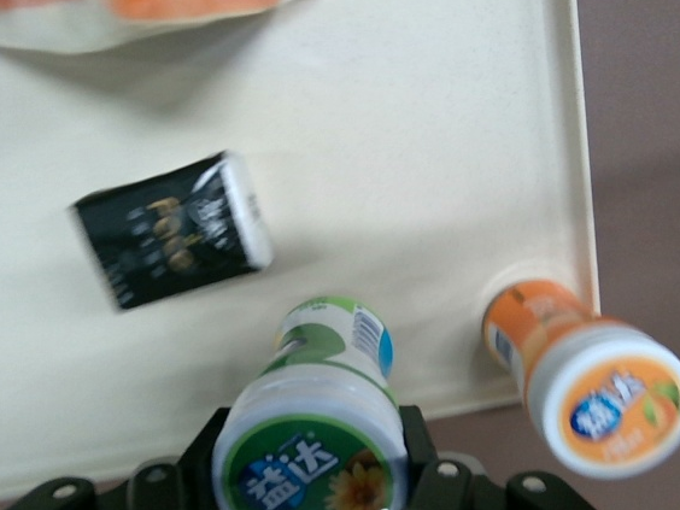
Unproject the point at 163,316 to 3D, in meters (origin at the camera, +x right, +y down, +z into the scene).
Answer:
(-0.091, 0.032, 0.242)

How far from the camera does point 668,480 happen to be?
264 millimetres

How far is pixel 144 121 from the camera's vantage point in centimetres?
21.9

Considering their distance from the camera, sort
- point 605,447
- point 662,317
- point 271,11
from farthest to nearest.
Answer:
point 662,317, point 271,11, point 605,447

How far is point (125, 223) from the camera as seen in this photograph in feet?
0.66

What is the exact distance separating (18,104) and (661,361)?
287 millimetres

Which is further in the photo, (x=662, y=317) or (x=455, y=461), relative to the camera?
(x=662, y=317)

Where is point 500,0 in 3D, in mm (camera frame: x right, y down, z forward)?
(71, -113, 205)

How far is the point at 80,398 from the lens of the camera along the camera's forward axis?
0.25 metres

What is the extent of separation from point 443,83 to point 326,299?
11.2 centimetres

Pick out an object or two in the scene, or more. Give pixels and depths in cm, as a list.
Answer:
- cream tray (417, 156): 22.1 cm
- orange-lidded canister (604, 402): 15.9 cm
- green gum (310, 463): 11.7 cm

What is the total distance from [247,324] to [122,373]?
0.244 feet

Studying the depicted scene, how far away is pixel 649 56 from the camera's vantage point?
0.691ft

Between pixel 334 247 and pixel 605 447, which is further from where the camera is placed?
pixel 334 247

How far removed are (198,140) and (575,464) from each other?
208mm

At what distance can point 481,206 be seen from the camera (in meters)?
0.23

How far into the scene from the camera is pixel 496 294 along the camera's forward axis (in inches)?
9.30

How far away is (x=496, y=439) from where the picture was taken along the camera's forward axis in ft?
0.84
